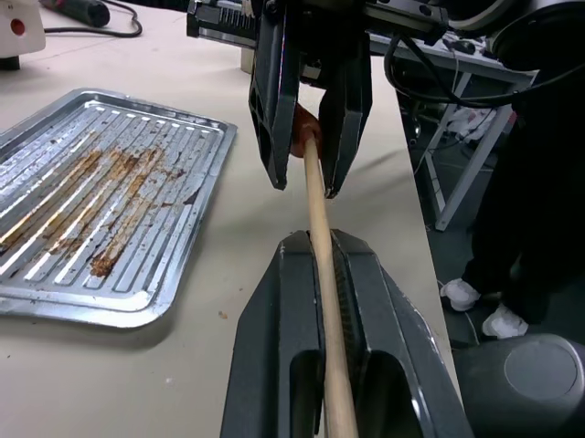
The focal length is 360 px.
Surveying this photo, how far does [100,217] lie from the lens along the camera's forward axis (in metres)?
0.196

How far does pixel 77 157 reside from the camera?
0.784 feet

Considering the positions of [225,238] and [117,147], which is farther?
[117,147]

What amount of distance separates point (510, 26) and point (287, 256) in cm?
25.9

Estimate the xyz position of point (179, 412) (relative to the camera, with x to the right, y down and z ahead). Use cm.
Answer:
(-3.8, 6.7, 12.4)

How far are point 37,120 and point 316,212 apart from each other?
0.822ft

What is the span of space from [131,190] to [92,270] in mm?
69

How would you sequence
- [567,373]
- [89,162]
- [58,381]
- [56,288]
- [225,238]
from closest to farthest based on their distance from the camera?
[58,381] → [56,288] → [225,238] → [89,162] → [567,373]

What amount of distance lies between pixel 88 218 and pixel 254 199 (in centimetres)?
9.7

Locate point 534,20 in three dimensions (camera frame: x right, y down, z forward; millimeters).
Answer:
(159, -131, 230)

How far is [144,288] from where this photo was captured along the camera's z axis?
16.1 centimetres

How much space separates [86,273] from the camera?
0.163 m

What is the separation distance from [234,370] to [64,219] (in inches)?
6.83

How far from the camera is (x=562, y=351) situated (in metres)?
0.312

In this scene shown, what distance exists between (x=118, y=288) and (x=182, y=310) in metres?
0.030

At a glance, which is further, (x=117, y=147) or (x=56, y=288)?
(x=117, y=147)

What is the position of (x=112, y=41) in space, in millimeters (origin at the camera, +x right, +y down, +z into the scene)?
(-238, -244, 485)

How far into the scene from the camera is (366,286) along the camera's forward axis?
0.070 meters

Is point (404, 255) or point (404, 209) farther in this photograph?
point (404, 209)

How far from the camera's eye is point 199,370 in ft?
0.454

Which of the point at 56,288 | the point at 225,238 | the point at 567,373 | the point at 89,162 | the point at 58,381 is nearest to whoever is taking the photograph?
the point at 58,381

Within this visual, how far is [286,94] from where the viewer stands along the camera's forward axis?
0.127 m

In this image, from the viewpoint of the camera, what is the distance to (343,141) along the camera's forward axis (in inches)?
5.33
